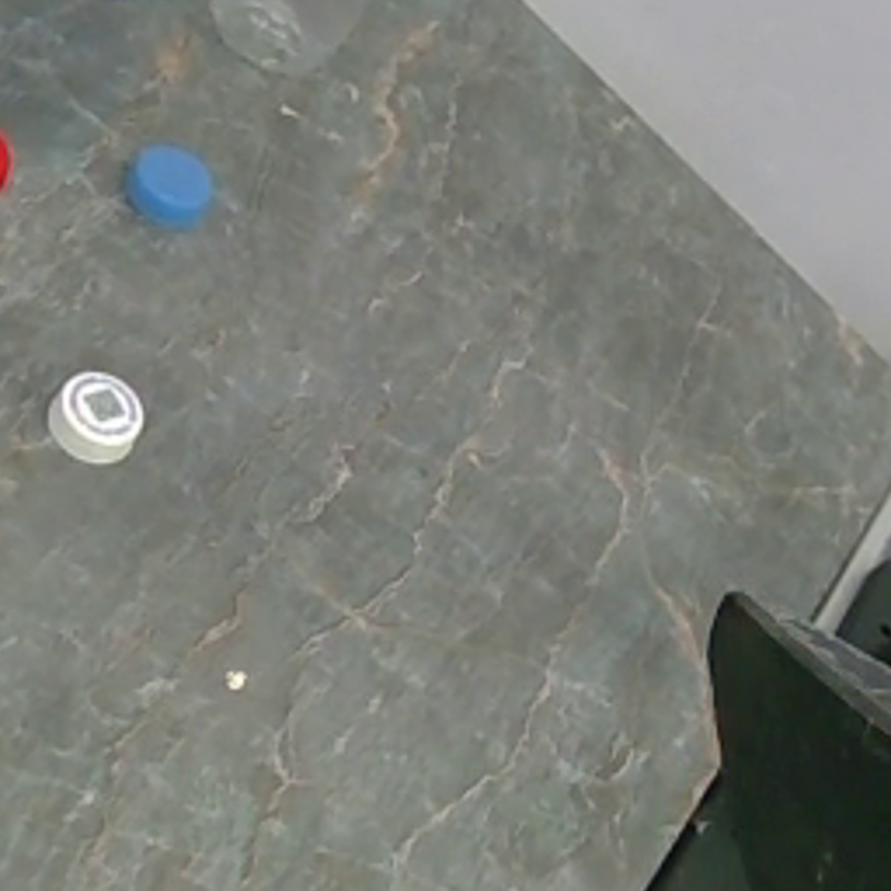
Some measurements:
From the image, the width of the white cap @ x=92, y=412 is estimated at 3 centimeters.
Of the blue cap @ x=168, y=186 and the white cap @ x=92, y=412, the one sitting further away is the blue cap.
